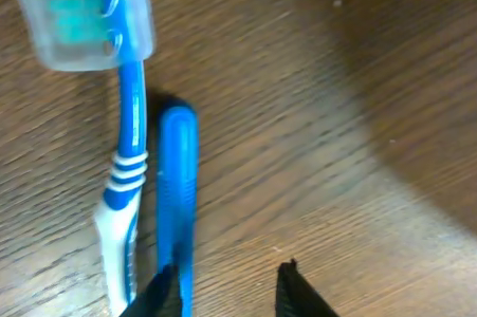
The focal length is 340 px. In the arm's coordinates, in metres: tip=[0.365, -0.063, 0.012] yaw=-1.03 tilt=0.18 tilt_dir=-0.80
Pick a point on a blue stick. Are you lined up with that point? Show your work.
Blue stick: pixel (178, 181)
Spot straight below the gripper: (217, 232)
Error right in the image ≈ -0.013 m
Error up in the image ≈ 0.024 m
Image right, in the arm's axes = (cos(yaw), sin(yaw)) = (cos(-1.03), sin(-1.03)) = (0.515, -0.857)
Image up, in the arm's axes = (-sin(yaw), cos(yaw)) = (0.857, 0.515)
Move = error right × image right + error up × image up = -0.013 × (0.515, -0.857) + 0.024 × (0.857, 0.515) = (0.014, 0.024) m
New position = tip + move = (0.365, -0.063) + (0.014, 0.024) = (0.379, -0.039) m
Distance to move = √(0.014² + 0.024²) = 0.028 m
Lined up (within 0.02 m)? 0.028 ≥ 0.02, so no
